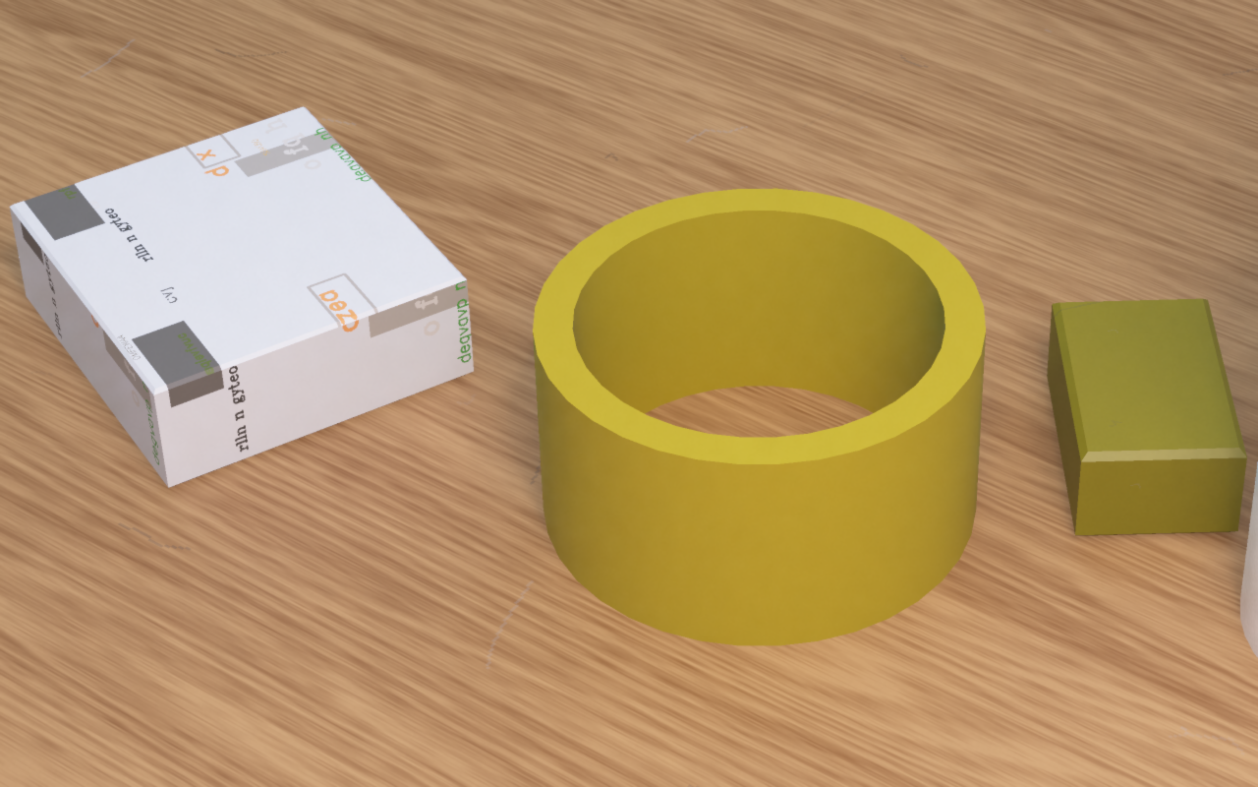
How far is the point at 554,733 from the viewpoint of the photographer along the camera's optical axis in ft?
2.026

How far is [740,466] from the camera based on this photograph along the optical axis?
1.988ft

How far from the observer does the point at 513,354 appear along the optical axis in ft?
2.336

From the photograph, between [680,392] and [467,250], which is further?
[467,250]

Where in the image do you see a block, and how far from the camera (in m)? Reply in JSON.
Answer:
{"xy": [1145, 418], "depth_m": 0.652}

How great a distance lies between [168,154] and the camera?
73.0 cm

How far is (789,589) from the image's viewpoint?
626 mm

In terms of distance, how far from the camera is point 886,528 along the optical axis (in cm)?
62.4

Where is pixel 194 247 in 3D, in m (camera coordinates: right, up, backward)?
(-0.097, 0.033, -0.701)

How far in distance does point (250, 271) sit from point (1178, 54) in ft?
0.837

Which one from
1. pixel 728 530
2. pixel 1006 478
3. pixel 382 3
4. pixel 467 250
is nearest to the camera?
pixel 728 530

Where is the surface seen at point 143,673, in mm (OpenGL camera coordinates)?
(-98, -56, -634)

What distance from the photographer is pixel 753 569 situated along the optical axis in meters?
0.622

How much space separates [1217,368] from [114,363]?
0.776 feet

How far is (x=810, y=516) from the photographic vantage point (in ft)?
2.017

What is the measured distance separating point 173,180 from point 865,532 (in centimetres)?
19.7

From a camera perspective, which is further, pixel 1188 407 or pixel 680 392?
pixel 680 392

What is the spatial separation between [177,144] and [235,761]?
0.218 meters
